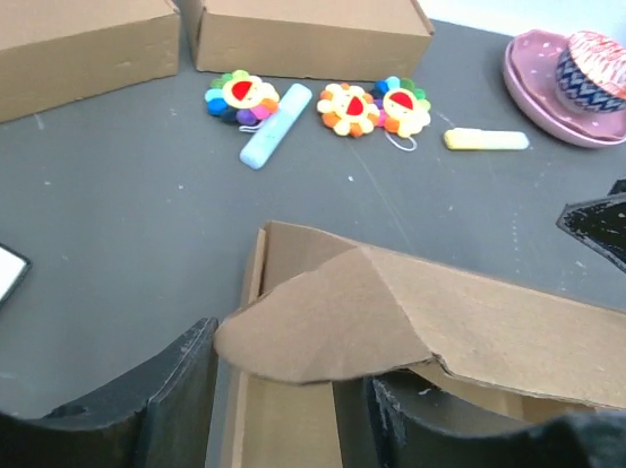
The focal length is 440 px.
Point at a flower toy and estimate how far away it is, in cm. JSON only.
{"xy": [239, 98], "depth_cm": 42.2}
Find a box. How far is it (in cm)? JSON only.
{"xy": [356, 40], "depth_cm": 46.0}
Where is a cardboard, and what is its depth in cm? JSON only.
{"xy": [337, 308], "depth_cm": 11.5}
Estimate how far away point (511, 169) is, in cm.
51.8
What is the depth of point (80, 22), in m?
0.350
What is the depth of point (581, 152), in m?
0.574
